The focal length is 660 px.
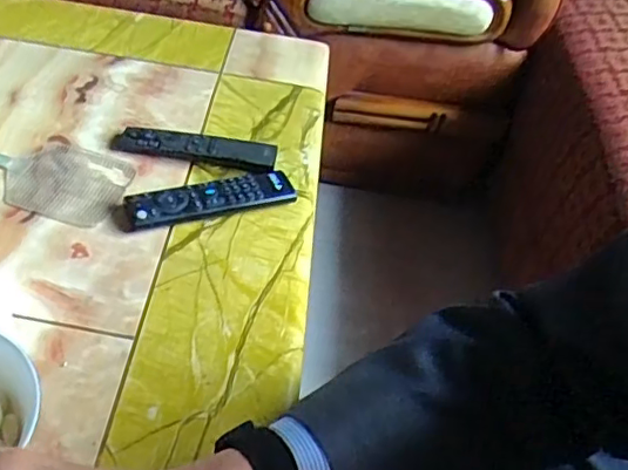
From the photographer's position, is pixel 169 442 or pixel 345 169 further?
pixel 345 169

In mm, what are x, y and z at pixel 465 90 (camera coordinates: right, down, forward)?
(284, -274, 1330)

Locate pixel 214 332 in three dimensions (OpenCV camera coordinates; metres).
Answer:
(-0.082, 0.080, 0.531)

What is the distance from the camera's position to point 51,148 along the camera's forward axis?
0.659 m

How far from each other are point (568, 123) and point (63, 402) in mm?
931

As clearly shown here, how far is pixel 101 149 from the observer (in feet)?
2.205

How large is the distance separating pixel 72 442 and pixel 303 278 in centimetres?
25.0

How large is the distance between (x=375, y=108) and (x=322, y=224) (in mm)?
262

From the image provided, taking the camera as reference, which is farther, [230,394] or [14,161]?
[14,161]

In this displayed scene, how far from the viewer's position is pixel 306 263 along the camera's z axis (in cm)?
61.5

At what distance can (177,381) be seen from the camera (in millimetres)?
488

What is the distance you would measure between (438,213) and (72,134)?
0.961 m

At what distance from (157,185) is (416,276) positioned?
94.9 cm

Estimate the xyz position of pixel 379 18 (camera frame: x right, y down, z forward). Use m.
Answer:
(0.111, -0.382, 1.217)

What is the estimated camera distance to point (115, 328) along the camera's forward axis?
1.683 ft

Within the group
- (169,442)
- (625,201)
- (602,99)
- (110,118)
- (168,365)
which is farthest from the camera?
(602,99)

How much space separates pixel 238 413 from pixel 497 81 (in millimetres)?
1031

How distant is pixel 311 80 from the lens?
36.20 inches

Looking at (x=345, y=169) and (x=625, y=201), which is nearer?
(x=625, y=201)

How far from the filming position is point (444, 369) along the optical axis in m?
0.348

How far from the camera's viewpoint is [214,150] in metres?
0.678

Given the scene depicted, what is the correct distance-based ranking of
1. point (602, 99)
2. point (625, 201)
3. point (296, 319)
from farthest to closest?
point (602, 99)
point (625, 201)
point (296, 319)

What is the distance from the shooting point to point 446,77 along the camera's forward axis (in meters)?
1.316
